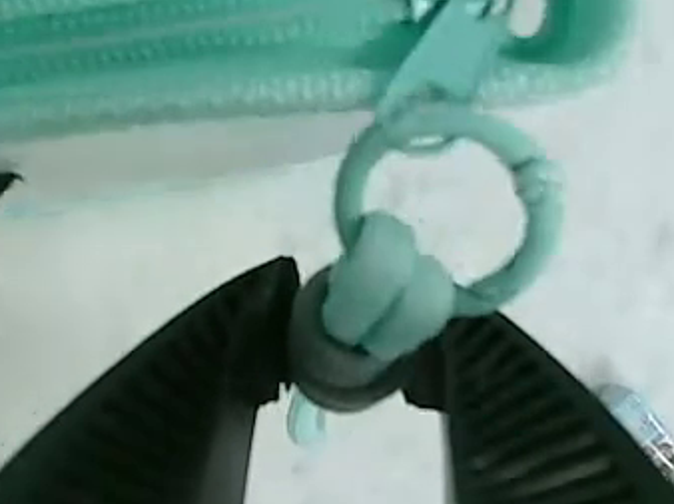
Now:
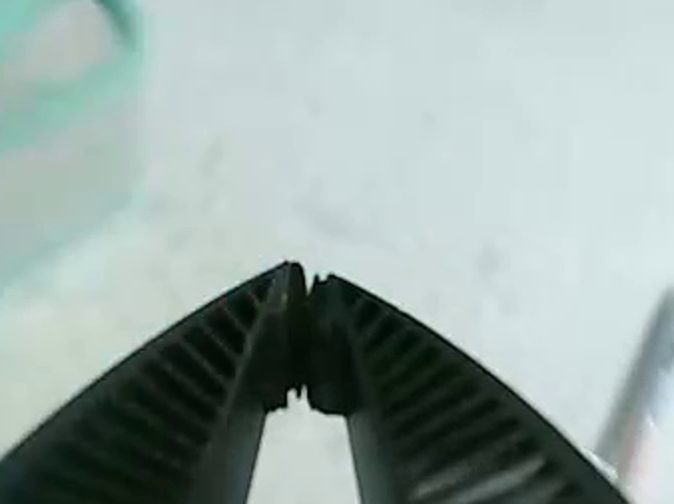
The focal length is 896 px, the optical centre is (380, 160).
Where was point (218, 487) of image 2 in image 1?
on the gripper
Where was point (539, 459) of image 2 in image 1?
on the gripper
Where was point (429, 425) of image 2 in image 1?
on the gripper
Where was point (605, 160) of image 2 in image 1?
out of view
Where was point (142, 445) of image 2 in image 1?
on the gripper
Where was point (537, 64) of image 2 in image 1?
out of view
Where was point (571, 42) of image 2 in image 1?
out of view
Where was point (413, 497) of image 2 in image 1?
on the gripper
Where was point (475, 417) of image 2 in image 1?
on the gripper
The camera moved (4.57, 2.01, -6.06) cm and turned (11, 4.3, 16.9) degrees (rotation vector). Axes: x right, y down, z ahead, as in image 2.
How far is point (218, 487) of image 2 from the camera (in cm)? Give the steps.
In image 1: it moves with the camera, so can't triangulate
Depth by eye ≈ 9.6 cm
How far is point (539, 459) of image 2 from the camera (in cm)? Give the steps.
In image 1: it moves with the camera, so can't triangulate
Depth by eye ≈ 9.1 cm
